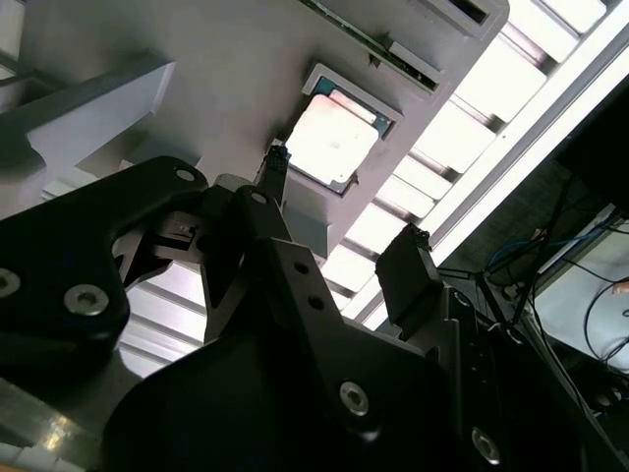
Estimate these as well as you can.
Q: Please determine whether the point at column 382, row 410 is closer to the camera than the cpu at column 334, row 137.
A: yes
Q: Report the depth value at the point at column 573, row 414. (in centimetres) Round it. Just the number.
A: 9
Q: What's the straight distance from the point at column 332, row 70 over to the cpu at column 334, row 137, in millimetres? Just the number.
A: 36
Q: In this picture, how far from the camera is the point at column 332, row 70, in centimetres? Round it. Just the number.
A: 21
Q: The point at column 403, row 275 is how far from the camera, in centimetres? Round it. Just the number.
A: 14
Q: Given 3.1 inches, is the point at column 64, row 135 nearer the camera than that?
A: no
